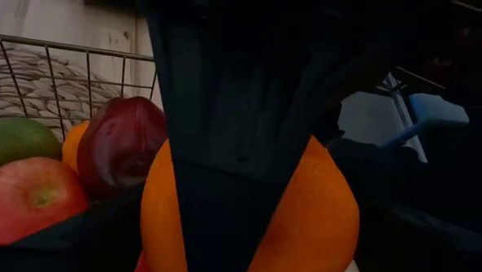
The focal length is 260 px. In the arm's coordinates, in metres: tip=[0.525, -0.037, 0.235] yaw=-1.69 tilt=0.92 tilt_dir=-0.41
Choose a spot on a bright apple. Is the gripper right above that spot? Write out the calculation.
Bright apple: pixel (18, 195)
Going straight down, the gripper lands at: (248, 194)
Gap right in the image ≈ -0.116 m
Gap up in the image ≈ 0.021 m
Image right, in the arm's axes = (cos(yaw), sin(yaw)) = (cos(-1.69), sin(-1.69)) = (-0.119, -0.993)
Image up, in the arm's axes = (-sin(yaw), cos(yaw)) = (0.993, -0.119)
Move = gap right * image right + gap up * image up = -0.116 * (-0.119, -0.993) + 0.021 * (0.993, -0.119) = (0.035, 0.113) m
New position = tip + move = (0.525, -0.037) + (0.035, 0.113) = (0.560, 0.076) m
Length of the move = sqrt(0.035^2 + 0.113^2) = 0.118 m
Lined up (within 0.02 m)? 0.118 >= 0.02, so no
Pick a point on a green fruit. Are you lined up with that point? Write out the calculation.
Green fruit: pixel (2, 146)
Going straight down, the gripper lands at: (248, 194)
Gap right in the image ≈ -0.146 m
Gap up in the image ≈ 0.064 m
Image right, in the arm's axes = (cos(yaw), sin(yaw)) = (cos(-1.69), sin(-1.69)) = (-0.119, -0.993)
Image up, in the arm's axes = (-sin(yaw), cos(yaw)) = (0.993, -0.119)
Move = gap right * image right + gap up * image up = -0.146 * (-0.119, -0.993) + 0.064 * (0.993, -0.119) = (0.081, 0.137) m
New position = tip + move = (0.525, -0.037) + (0.081, 0.137) = (0.606, 0.100) m
Length of the move = sqrt(0.081^2 + 0.137^2) = 0.159 m
Lined up (within 0.02 m)? 0.159 >= 0.02, so no
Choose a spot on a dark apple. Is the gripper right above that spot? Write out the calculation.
Dark apple: pixel (120, 146)
Going straight down, the gripper lands at: (248, 194)
Gap right in the image ≈ -0.059 m
Gap up in the image ≈ 0.059 m
Image right, in the arm's axes = (cos(yaw), sin(yaw)) = (cos(-1.69), sin(-1.69)) = (-0.119, -0.993)
Image up, in the arm's axes = (-sin(yaw), cos(yaw)) = (0.993, -0.119)
Move = gap right * image right + gap up * image up = -0.059 * (-0.119, -0.993) + 0.059 * (0.993, -0.119) = (0.066, 0.052) m
New position = tip + move = (0.525, -0.037) + (0.066, 0.052) = (0.591, 0.015) m
Length of the move = sqrt(0.066^2 + 0.052^2) = 0.084 m
Lined up (within 0.02 m)? 0.084 >= 0.02, so no
